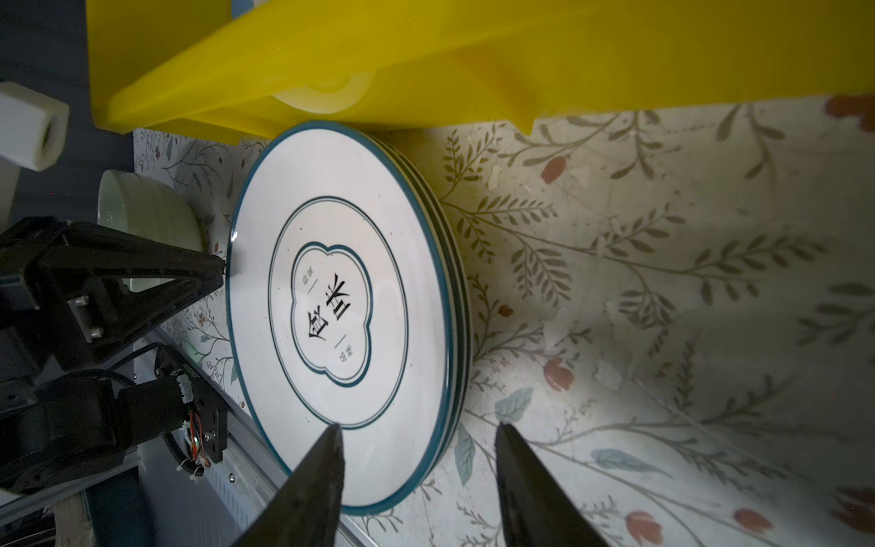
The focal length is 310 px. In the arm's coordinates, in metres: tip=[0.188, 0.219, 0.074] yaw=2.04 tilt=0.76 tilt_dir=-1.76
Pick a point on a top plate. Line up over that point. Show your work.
Top plate: pixel (342, 301)
Where the gripper would land: (499, 377)
Offset right in the image ≈ -0.093 m
Offset up in the image ≈ 0.028 m
Image right, in the arm's axes = (cos(yaw), sin(yaw)) = (cos(2.04), sin(2.04)) = (-0.452, 0.892)
Image up, in the arm's axes = (-sin(yaw), cos(yaw)) = (-0.892, -0.452)
Move = offset right × image right + offset up × image up = -0.093 × (-0.452, 0.892) + 0.028 × (-0.892, -0.452) = (0.017, -0.096) m
Goal = tip + move = (0.188, 0.219) + (0.017, -0.096) = (0.205, 0.123) m
Distance to move = √(0.017² + (-0.096)²) = 0.097 m
Lined up before the move (within 0.02 m)? 0.097 ≥ 0.02, so no
